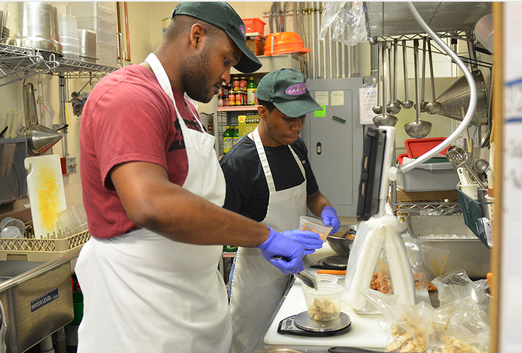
I'd like to know the width of the green baseball cap @ x=287, y=92. Measure in meters. Leave out the unit.
Answer: 0.16
Can you tell how far the white plastic bin @ x=429, y=178 is from the camera, in meters? Leave out the unit.
Answer: 2.59
If I'm looking through this camera, how far away is the green baseball cap @ x=287, y=92, in meters? Leave out the unit.
Answer: 2.54
Bigger in real life: the digital kitchen scale @ x=314, y=326 or the hanging ladle @ x=417, y=124?
Answer: hanging ladle
I want to know how far the plastic bag @ x=438, y=322 is from the camera. Measure in meters. Leave out the unit.
Answer: 1.76
